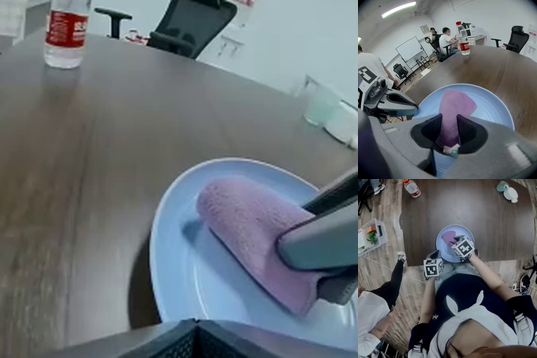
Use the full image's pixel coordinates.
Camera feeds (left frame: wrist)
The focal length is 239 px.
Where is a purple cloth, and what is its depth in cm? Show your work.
Location: (249, 228)
Edge pixels: (242, 263), (298, 207)
Apparent span = √((298 - 242)² + (263 - 207)²) = 79 px
Physical span ≈ 5.6 cm
Depth = focal length × physical span / apparent span = 239 × 5.6 / 79 = 16.9 cm
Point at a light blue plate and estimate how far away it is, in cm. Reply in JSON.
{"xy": [180, 249], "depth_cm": 17.2}
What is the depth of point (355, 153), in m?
0.61
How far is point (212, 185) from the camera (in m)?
0.18
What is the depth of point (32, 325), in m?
0.11
